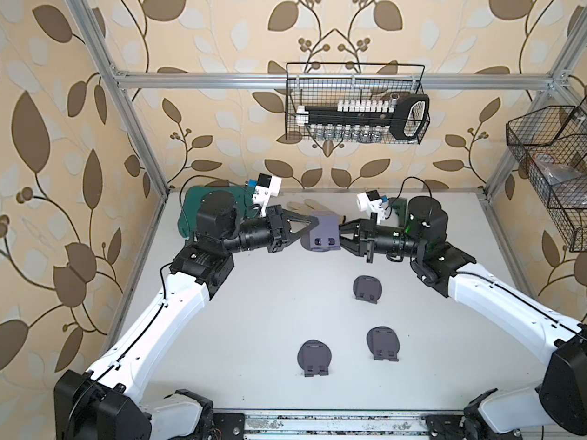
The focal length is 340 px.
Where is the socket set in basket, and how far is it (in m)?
(404, 116), 0.851 m
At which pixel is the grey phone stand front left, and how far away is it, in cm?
(314, 357), 85.5 cm
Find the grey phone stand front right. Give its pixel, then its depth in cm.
(382, 342), 88.0 cm
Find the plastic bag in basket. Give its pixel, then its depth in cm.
(571, 187), 71.3 cm
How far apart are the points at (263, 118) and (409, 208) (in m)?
0.596
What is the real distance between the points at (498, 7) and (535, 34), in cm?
13.3
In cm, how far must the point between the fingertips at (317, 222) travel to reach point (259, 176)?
14.3
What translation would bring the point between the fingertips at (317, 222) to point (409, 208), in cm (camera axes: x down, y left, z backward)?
-2.3, -16.1, 6.1
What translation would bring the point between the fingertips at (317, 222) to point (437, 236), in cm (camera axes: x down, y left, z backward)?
2.6, -21.1, 6.0
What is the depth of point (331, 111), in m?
0.846
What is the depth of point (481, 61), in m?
0.901
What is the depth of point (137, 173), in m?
1.113
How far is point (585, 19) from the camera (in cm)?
80.4
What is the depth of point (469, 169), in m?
1.189
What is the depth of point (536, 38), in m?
0.856
